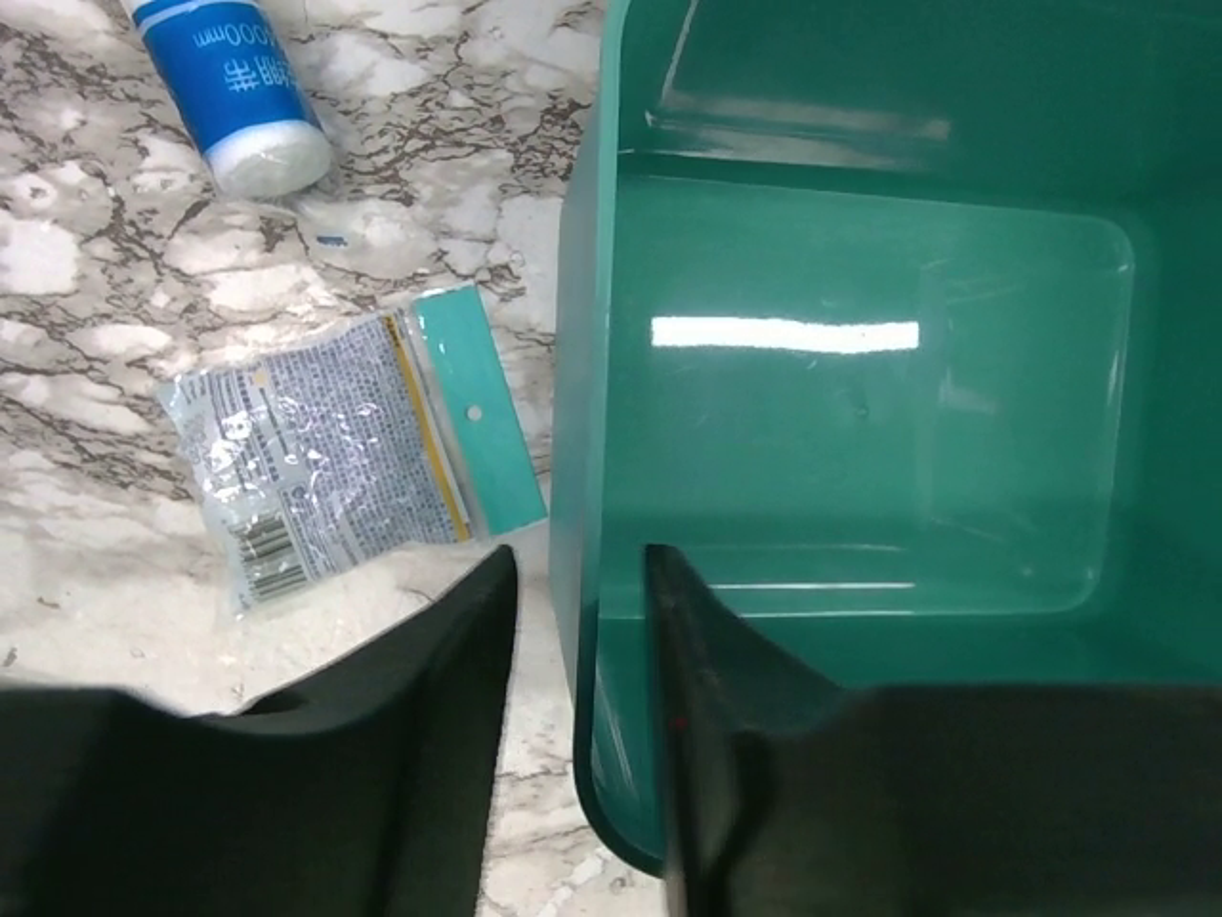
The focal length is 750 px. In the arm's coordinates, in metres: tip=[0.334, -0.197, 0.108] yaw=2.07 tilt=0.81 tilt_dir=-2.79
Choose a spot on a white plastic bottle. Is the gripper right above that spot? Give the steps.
White plastic bottle: pixel (214, 48)
Where the gripper would land: (547, 504)
Offset right in the picture ≈ -0.082 m
Offset up in the picture ≈ 0.117 m
Picture right, in the arm's axes = (cos(yaw), sin(yaw)) = (cos(2.07), sin(2.07)) = (-0.479, 0.878)
Picture up, in the arm's axes = (-sin(yaw), cos(yaw)) = (-0.878, -0.479)
Move = offset right × picture right + offset up × picture up = -0.082 × (-0.479, 0.878) + 0.117 × (-0.878, -0.479) = (-0.063, -0.128) m
Goal = tip + move = (0.334, -0.197) + (-0.063, -0.128) = (0.271, -0.325) m
Length of the move = √((-0.063)² + (-0.128)²) = 0.143 m
Lined up (within 0.02 m)? 0.143 ≥ 0.02, so no
